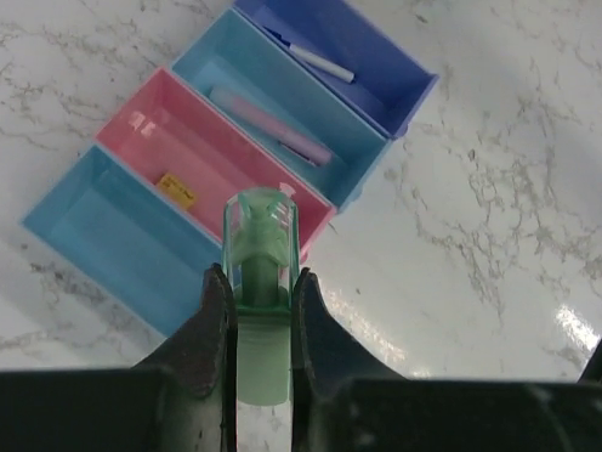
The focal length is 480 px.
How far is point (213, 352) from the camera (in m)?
0.085
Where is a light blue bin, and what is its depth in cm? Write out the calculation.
Position in the image: (101, 218)
Opposite edges: (97, 281), (162, 198)
Apparent span = √((162 - 97)² + (281 - 198)²) = 105 px
Actual span ≈ 8.2 cm
Distance from the camera = focal length × actual span / apparent span = 480 × 8.2 / 105 = 37.5 cm
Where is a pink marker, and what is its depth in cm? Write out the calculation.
Position in the image: (317, 153)
Opposite edges: (211, 90), (329, 161)
Apparent span = √((329 - 211)² + (161 - 90)²) = 138 px
Actual span ≈ 11.7 cm
Distance from the camera = focal length × actual span / apparent span = 480 × 11.7 / 138 = 40.7 cm
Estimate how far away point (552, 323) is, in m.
0.475
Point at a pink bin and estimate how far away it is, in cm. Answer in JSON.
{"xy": [165, 130], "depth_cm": 40.7}
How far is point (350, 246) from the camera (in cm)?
43.5
